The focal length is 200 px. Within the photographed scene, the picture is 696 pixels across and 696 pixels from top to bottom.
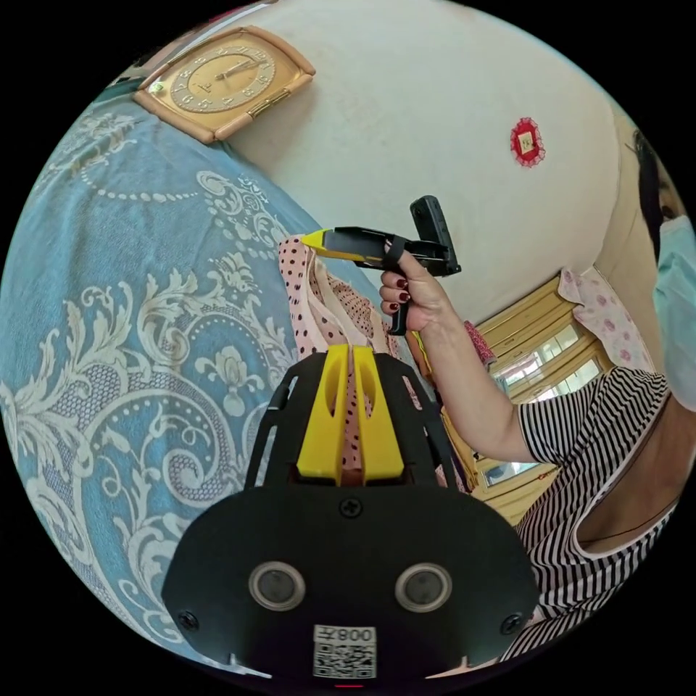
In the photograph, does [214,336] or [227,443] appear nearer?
[227,443]

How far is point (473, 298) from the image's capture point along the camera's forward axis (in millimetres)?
1519

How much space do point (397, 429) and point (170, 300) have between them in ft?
0.668

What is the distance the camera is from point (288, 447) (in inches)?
2.65

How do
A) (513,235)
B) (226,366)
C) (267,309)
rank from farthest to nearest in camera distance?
(513,235) > (267,309) > (226,366)

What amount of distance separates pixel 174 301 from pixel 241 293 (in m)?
0.091

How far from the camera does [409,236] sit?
890mm

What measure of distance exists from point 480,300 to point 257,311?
1.905m

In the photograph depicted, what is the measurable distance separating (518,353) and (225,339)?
2.252 meters

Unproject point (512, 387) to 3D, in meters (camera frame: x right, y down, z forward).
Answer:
(1.551, 0.312, 1.572)

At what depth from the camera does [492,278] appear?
1.337m

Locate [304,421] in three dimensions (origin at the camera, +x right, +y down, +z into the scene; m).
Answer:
(-0.018, 0.026, 0.077)

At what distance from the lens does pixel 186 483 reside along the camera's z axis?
0.089 m

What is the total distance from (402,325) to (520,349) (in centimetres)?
207.0

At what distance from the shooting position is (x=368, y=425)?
7.7 centimetres

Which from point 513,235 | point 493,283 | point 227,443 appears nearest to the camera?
point 227,443

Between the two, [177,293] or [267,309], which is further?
[267,309]

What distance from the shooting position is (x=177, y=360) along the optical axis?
0.124 metres

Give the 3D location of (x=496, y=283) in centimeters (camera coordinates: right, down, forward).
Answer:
(123.8, -60.1, 140.6)

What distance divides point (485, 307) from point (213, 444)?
2.173 metres

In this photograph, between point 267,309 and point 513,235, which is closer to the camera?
point 267,309

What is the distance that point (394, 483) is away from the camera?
6.1 centimetres

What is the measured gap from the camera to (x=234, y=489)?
11.5cm
